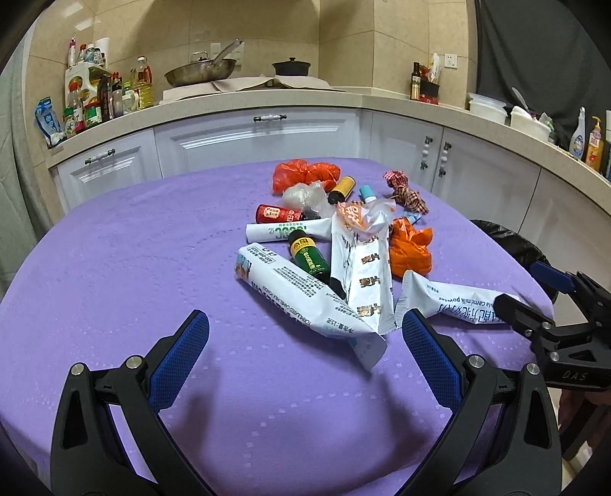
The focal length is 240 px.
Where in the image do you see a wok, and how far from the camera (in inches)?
x=201, y=74, 26.0 inches
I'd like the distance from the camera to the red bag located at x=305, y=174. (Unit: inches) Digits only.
12.7
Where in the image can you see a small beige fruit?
can't see any small beige fruit
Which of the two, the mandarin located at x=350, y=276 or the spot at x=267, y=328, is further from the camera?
not in this picture
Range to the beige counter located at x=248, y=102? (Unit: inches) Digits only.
25.7
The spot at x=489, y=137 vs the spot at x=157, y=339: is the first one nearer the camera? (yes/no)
no
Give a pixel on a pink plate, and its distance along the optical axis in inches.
can't see any pink plate
